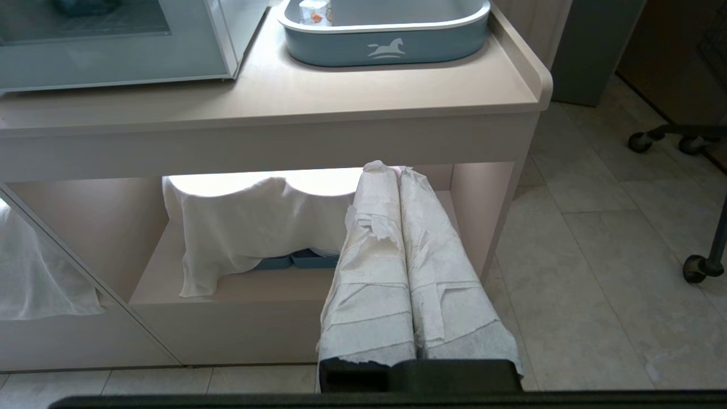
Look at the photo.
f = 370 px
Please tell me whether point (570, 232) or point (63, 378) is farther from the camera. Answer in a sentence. My answer is point (570, 232).
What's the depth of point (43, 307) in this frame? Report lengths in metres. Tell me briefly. 0.843 m or so.
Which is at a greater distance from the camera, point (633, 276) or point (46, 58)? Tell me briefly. point (633, 276)
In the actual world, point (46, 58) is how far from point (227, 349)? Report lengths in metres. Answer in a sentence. I get 0.790 m.
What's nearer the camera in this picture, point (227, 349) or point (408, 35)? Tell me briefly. Point (408, 35).
